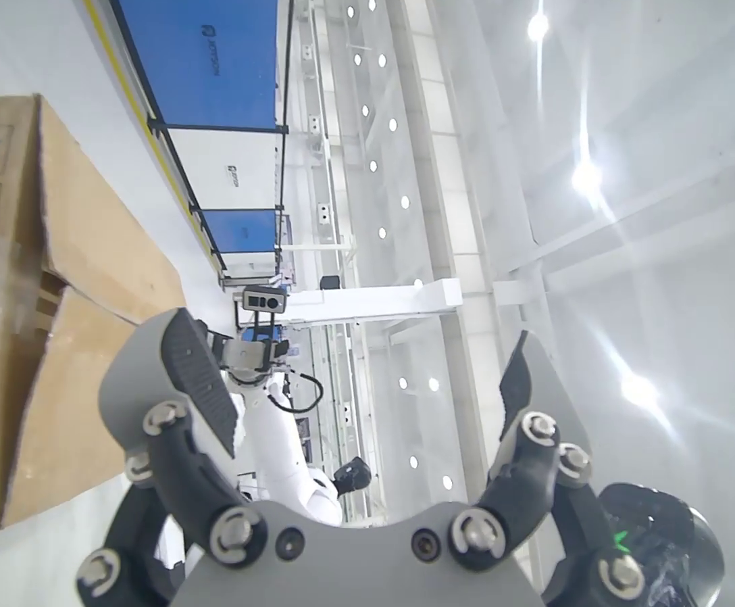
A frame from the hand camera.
Q1. Let me know whether point (238,128) is farther from the camera than 1.7 m. (Y/N)
A1. Y

Q2. How far are point (40,424) and point (673,545) from each other?
A2. 0.68 m

Q3. How much more distant than point (673,545) is point (392,353)?
A3. 8.74 m

Q4. What's the camera depth reading for point (265,59)?
A4. 2.30 m

Q5. Give me the depth of point (88,127).
A5. 1.67 m

